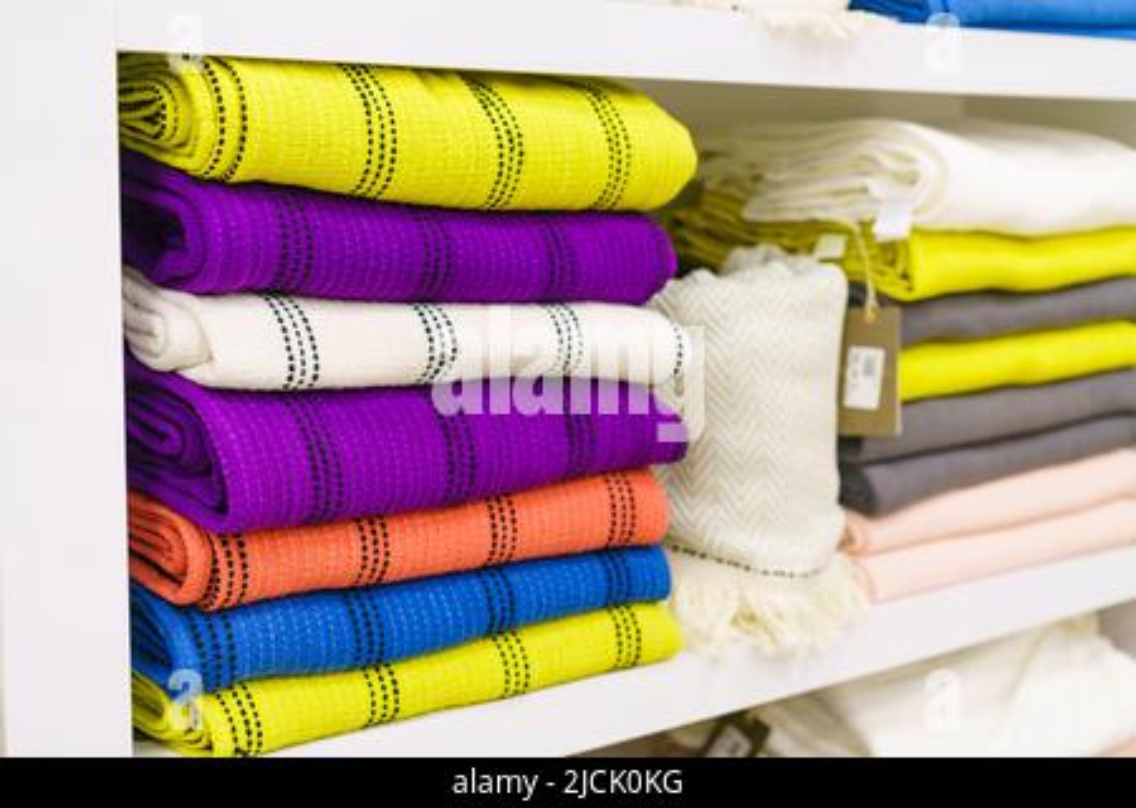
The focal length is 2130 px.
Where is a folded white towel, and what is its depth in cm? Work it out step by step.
Location: (392, 342)
Endpoints: (130, 332), (685, 347)
Size in the image = sqrt((685 - 130)^2 + (347 - 332)^2) = 555 px
Real size: about 32.7 cm
Distance from the camera = focal length * real size / size in the image = 2130 * 32.7 / 555 = 125.5 cm
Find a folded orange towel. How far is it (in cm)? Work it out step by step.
Location: (387, 541)
Endpoints: (135, 571), (665, 511)
Size in the image = sqrt((665 - 135)^2 + (571 - 511)^2) = 533 px
Real size: about 32.1 cm
Distance from the camera = focal length * real size / size in the image = 2130 * 32.1 / 533 = 128.3 cm
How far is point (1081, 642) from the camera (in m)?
1.847
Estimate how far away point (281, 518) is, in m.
1.224
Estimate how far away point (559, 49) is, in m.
1.298
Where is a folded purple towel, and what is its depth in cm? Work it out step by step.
Location: (374, 448)
Endpoints: (132, 458), (682, 433)
Size in the image = sqrt((682 - 132)^2 + (458 - 433)^2) = 551 px
Real size: about 32.5 cm
Distance from the camera = focal length * real size / size in the image = 2130 * 32.5 / 551 = 125.6 cm
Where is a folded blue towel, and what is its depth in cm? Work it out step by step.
Location: (379, 619)
Endpoints: (137, 655), (667, 574)
Size in the image = sqrt((667 - 137)^2 + (655 - 574)^2) = 536 px
Real size: about 32.2 cm
Distance from the camera = focal length * real size / size in the image = 2130 * 32.2 / 536 = 128.0 cm
